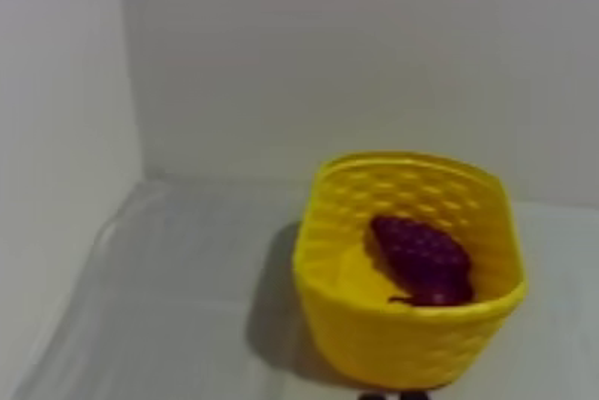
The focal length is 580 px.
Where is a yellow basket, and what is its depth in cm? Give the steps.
Position in the image: (403, 347)
Edges: (294, 270), (522, 270)
Apparent span = 522 - 294 = 228 px
Actual span ≈ 19.3 cm
Distance = focal length · actual span / apparent span = 580 · 19.3 / 228 = 49.1 cm
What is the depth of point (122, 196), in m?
0.707
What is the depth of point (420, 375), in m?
0.489
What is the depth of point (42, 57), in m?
0.472
